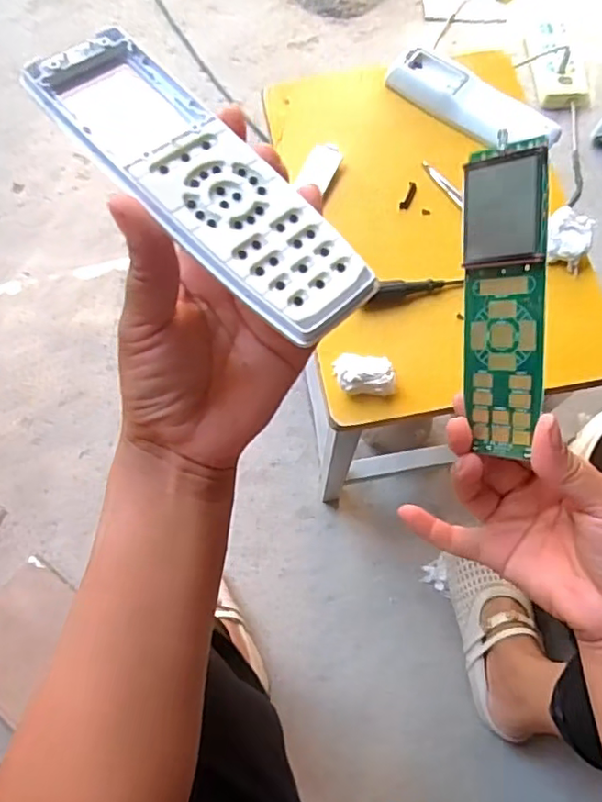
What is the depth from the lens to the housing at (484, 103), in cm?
52.1
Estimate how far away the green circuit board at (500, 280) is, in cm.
29.1
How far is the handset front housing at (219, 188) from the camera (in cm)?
22.7
